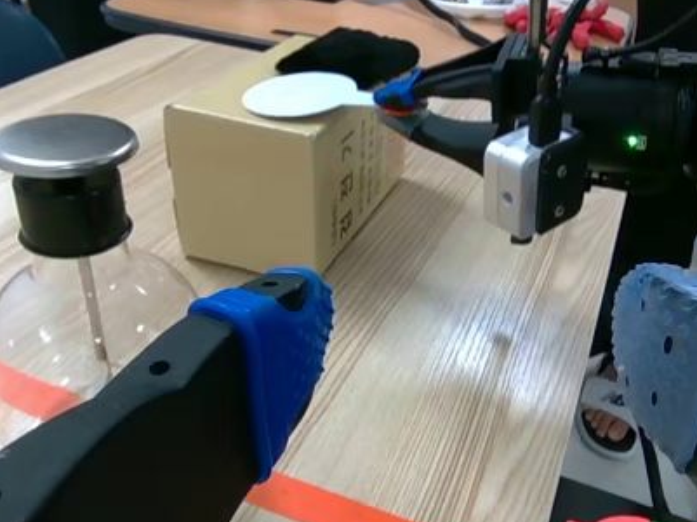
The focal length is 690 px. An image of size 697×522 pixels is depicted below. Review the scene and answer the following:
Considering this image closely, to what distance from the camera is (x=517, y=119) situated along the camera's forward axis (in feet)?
1.156

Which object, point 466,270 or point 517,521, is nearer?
point 517,521

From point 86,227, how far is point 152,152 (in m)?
0.346

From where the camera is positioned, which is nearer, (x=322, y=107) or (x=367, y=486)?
(x=367, y=486)

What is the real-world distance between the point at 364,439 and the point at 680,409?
0.793ft

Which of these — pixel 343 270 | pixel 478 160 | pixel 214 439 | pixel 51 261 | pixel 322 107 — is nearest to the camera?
pixel 214 439

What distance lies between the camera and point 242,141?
0.401 meters

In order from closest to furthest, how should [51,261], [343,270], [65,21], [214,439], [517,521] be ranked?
[214,439]
[51,261]
[517,521]
[343,270]
[65,21]

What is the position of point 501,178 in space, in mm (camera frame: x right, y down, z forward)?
(69, -37, 303)

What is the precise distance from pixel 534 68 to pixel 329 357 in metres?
0.191

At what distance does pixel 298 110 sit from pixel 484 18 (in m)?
0.636

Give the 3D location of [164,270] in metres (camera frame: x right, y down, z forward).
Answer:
(-0.079, 0.004, 0.305)

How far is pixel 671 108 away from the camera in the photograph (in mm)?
315

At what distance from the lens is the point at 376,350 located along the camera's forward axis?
39.4 cm

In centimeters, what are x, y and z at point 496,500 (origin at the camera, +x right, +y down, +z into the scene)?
(6.9, 11.1, 31.0)

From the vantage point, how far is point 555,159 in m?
0.296

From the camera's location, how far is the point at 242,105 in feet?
1.354

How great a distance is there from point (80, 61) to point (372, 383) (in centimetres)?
56.5

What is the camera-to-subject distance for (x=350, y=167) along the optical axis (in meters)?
0.443

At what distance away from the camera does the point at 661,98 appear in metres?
0.318

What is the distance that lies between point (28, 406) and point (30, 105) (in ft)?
1.525

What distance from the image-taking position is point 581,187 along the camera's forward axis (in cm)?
31.7
